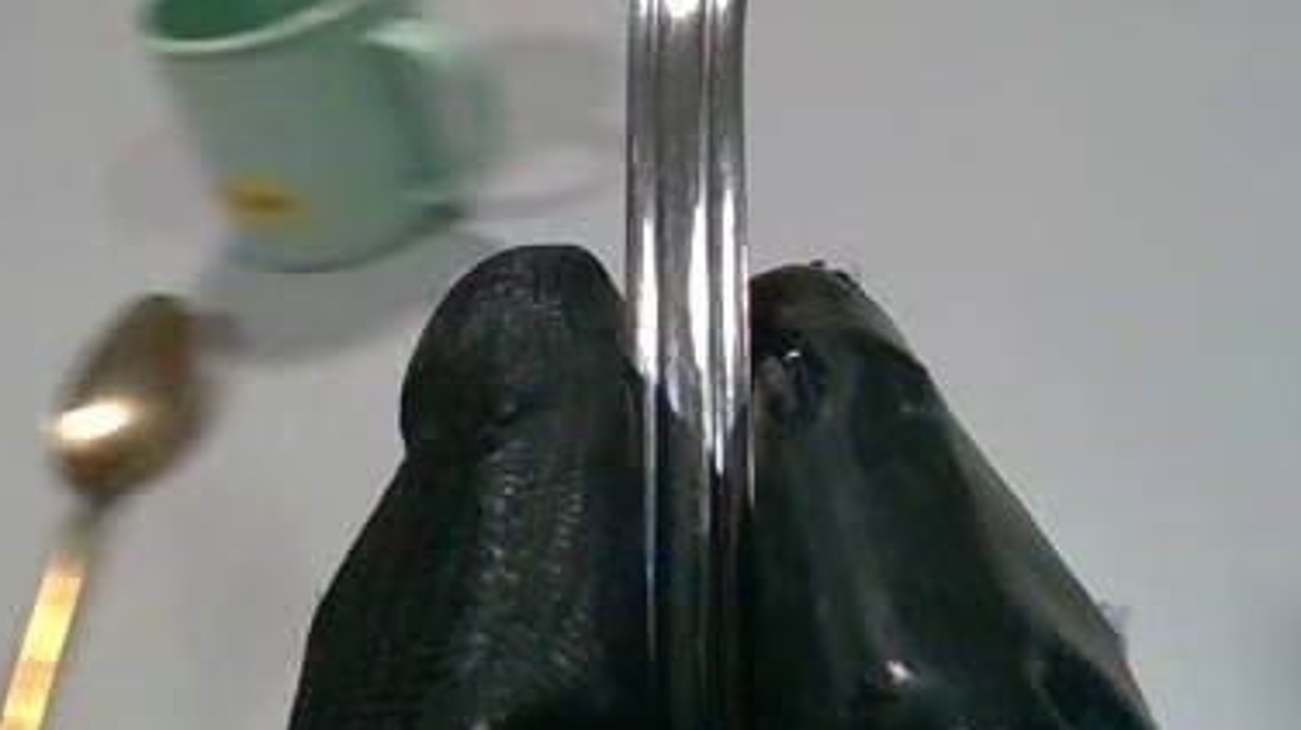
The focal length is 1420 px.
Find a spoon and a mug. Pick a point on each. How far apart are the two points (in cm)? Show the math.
Spoon: at (122, 427), depth: about 35.9 cm
Mug: at (337, 112), depth: about 37.5 cm
Offset in the image plane: about 9.6 cm
Depth offset = 37.5 - 35.9 = 1.6 cm
Straight-line distance = sqrt(offset in the image plane^2 + depth offset^2) = sqrt(9.6^2 + 1.6^2) = 9.7 cm
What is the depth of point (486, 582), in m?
0.064
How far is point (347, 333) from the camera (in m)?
0.394
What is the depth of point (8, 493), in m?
0.374
